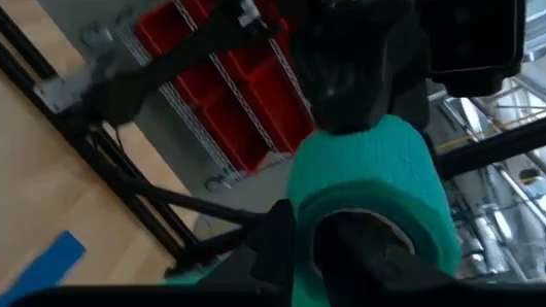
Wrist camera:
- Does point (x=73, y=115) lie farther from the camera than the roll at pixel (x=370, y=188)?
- Yes
